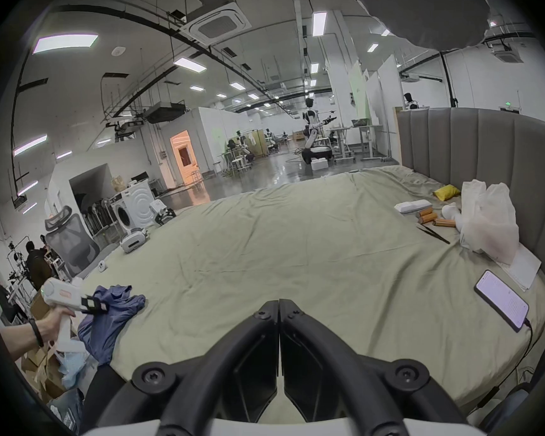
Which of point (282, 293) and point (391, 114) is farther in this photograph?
point (391, 114)

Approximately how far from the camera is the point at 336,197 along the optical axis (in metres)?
0.750

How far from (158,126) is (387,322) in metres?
9.088

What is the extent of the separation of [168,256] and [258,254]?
0.419 meters

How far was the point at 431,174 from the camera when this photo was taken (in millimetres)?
624

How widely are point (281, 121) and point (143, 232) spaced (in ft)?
23.000

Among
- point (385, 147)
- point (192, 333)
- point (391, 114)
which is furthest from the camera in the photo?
point (385, 147)

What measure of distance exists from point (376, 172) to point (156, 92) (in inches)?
328.25

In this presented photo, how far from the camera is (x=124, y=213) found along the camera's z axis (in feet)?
7.429

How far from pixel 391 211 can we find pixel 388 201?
0.081 m

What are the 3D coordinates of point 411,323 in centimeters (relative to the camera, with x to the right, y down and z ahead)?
(23.4, 17.8, 20.7)

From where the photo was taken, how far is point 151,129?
6.028 metres

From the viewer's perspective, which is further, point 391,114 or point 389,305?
point 391,114

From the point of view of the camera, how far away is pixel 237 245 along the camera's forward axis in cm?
60.1

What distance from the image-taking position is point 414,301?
23.8 cm

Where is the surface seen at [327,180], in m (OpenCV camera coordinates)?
(0.318, -0.221, 1.002)

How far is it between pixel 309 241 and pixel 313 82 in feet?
25.867

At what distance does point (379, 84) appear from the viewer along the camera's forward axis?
229.2 cm

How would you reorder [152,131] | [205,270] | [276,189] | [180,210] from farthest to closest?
[152,131] > [180,210] > [276,189] > [205,270]

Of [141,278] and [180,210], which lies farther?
[180,210]

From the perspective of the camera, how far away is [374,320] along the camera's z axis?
0.802ft

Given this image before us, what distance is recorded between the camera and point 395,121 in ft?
2.776

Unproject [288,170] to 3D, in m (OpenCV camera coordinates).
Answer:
(0.377, -1.128, 4.140)
